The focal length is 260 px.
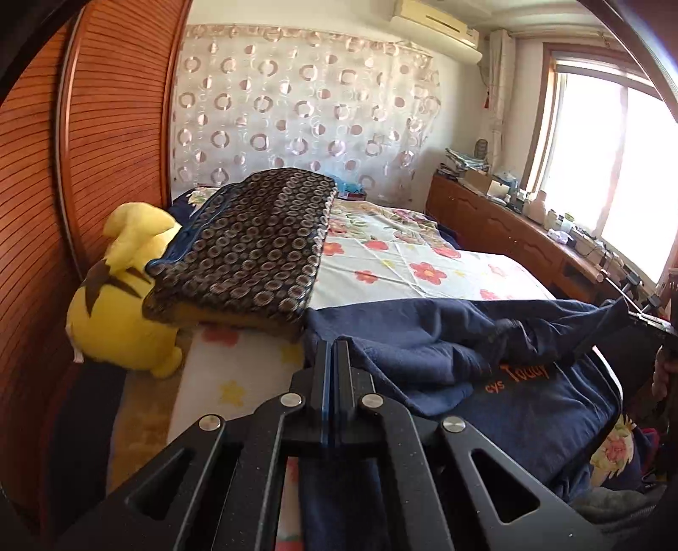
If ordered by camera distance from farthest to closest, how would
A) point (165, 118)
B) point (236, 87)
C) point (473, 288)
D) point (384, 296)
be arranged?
point (236, 87) > point (165, 118) > point (473, 288) > point (384, 296)

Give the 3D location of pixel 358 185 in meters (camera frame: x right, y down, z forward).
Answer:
(0.223, -0.830, 2.052)

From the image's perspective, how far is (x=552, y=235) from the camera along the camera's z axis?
1.100 meters

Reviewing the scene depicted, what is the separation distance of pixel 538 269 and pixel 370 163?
1.504 metres

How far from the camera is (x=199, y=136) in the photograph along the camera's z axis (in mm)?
1583

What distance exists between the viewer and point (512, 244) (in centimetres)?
134.9

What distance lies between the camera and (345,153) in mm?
1918

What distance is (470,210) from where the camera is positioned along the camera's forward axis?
1.714 m

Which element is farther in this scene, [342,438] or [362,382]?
[362,382]

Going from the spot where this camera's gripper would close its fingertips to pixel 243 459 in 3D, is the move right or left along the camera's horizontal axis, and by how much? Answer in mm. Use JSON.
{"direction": "left", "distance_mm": 21}

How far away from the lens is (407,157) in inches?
77.50

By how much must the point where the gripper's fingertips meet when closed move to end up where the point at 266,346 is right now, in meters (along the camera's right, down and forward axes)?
(-0.063, 0.025, 0.111)

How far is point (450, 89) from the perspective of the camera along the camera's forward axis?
164.0 cm

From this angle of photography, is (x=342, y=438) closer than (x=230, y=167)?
Yes

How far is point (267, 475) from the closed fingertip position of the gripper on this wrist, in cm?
8.6

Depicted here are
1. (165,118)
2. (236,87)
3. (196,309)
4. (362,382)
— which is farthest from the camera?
(236,87)

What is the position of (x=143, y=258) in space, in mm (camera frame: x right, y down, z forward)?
(-343, -48, 384)

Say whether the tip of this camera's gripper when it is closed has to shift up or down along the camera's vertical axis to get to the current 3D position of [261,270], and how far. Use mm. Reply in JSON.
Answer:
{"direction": "up", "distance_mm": 50}

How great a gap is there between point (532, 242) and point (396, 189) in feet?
4.162

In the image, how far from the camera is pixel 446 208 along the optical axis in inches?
78.64

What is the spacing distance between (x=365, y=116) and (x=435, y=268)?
1.848 m

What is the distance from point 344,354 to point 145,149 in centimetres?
110.3

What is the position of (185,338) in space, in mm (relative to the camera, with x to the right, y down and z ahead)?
(-304, 110, 477)

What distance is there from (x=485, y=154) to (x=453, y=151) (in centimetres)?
31.5

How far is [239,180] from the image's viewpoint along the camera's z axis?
1.867m

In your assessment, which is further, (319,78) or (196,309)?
(319,78)
